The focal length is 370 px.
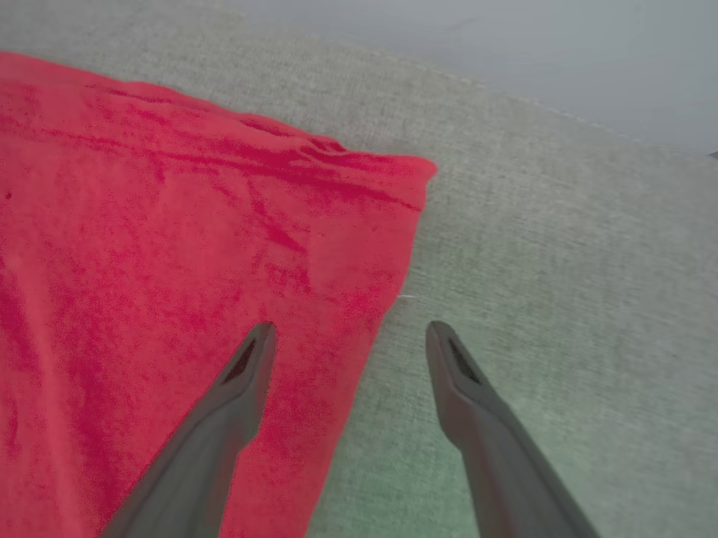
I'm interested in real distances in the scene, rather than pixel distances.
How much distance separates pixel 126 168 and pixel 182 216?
0.032m

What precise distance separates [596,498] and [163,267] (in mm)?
197

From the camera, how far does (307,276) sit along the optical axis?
0.148m

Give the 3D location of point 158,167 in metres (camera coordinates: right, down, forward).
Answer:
(-0.086, -0.044, 0.153)

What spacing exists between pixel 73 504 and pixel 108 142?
139 mm

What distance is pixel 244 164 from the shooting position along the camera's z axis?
15.6 cm

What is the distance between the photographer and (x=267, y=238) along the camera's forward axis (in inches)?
5.93

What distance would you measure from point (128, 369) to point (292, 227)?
8.8cm

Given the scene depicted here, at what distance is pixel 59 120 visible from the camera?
14.8 cm

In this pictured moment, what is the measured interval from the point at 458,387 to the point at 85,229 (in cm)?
15.3

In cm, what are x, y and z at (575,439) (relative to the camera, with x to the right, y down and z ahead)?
(8.4, 6.7, 14.7)

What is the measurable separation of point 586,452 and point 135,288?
19.3 centimetres

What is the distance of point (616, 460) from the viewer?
14.9 centimetres

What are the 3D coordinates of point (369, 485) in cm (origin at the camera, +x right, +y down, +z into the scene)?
(0.4, 7.9, 13.5)

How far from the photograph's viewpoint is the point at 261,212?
152 millimetres

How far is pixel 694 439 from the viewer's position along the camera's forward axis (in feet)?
0.502

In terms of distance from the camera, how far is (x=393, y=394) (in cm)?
13.8

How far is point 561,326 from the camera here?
15.0cm
